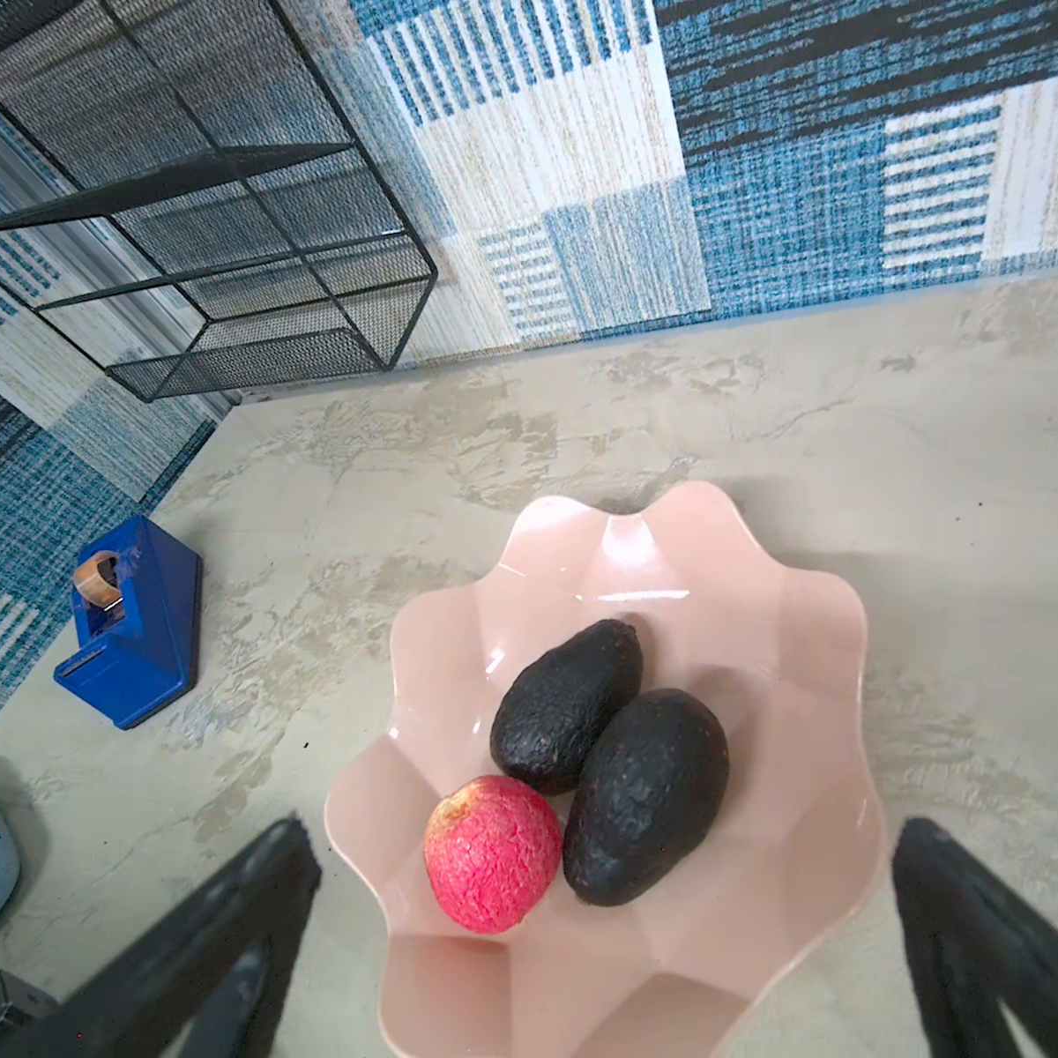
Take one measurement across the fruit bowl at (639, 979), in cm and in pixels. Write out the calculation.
Physical span ≈ 24.2 cm
Edge pixels: (326, 804), (863, 752)
Apparent span = √((863 - 326)² + (804 - 752)²) = 540 px
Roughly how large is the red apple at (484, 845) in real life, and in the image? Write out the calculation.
Physical span ≈ 5.7 cm
Edge pixels: (440, 801), (539, 900)
Apparent span = √((539 - 440)² + (900 - 801)²) = 140 px
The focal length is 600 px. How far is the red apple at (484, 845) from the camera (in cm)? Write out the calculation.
Distance = focal length · physical span / apparent span = 600 · 5.7 / 140 = 24.4 cm
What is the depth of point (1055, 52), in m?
0.37
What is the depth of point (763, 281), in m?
0.52
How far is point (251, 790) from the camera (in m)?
0.39
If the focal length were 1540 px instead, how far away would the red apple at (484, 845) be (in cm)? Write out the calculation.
Distance = focal length · physical span / apparent span = 1540 · 5.7 / 140 = 62.7 cm
